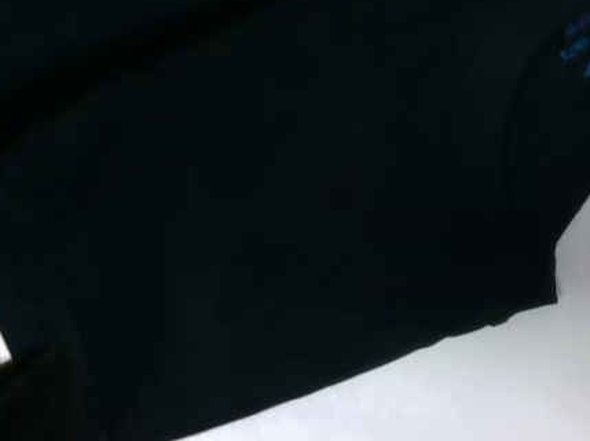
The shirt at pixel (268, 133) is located 20cm from the end effector's fingertips.
